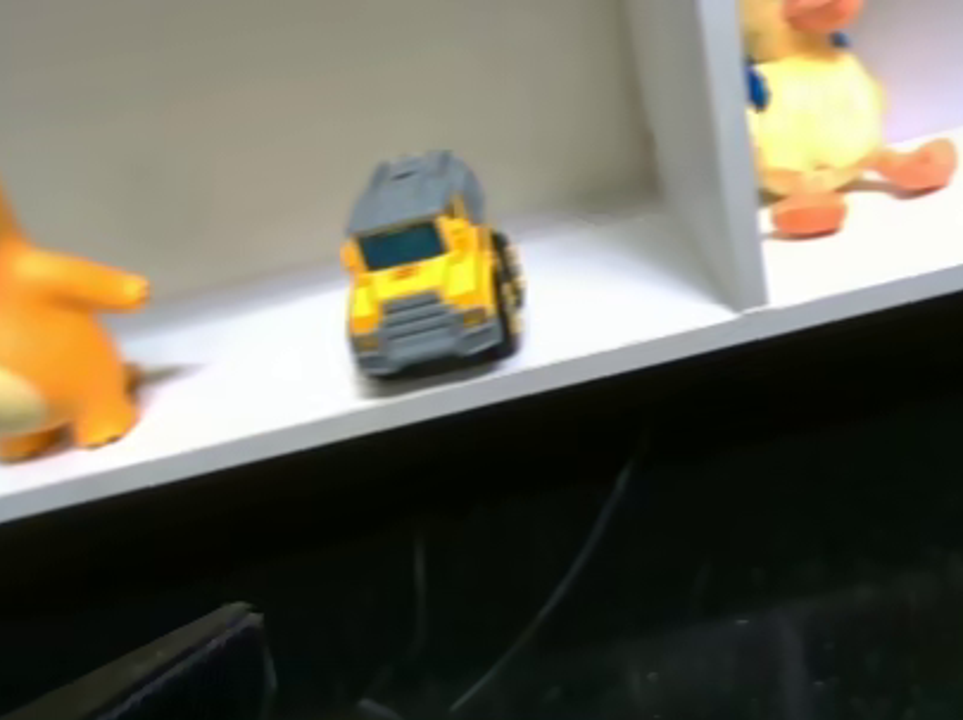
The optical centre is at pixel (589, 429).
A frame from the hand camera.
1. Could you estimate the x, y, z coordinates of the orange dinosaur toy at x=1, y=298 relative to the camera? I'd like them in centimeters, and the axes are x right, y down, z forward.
(-22.5, -5.0, 29.2)
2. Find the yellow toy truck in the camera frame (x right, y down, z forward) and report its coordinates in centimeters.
(-5.7, -4.5, 28.2)
